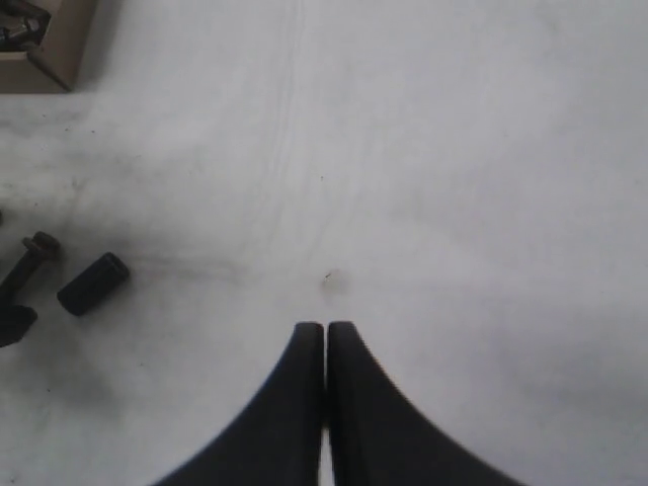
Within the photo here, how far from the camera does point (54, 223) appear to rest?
299 mm

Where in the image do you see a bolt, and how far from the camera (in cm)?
(27, 256), 28.2 cm

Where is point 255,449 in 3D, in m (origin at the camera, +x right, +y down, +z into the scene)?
(-0.009, 0.031, 0.067)

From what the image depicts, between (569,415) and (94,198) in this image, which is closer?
(569,415)

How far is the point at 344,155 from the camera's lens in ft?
0.964

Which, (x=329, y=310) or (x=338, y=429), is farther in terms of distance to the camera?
(x=329, y=310)

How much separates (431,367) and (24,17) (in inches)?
13.96

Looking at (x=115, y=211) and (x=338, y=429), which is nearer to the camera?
(x=338, y=429)

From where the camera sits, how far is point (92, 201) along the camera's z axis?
30.1 cm

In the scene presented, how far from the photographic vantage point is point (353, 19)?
0.324m

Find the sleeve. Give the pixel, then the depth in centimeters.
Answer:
(94, 282), 27.0 centimeters

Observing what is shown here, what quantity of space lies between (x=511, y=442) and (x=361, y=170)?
0.521ft

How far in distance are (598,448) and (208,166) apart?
25.1 cm

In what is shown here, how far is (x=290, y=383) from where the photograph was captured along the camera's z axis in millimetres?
86

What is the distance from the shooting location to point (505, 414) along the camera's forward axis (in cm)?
24.0

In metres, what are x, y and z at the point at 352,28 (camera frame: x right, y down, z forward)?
(0.018, -0.124, 0.322)

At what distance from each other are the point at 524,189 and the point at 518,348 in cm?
8.6

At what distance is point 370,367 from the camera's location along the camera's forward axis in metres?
0.093

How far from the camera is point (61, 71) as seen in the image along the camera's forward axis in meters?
0.315
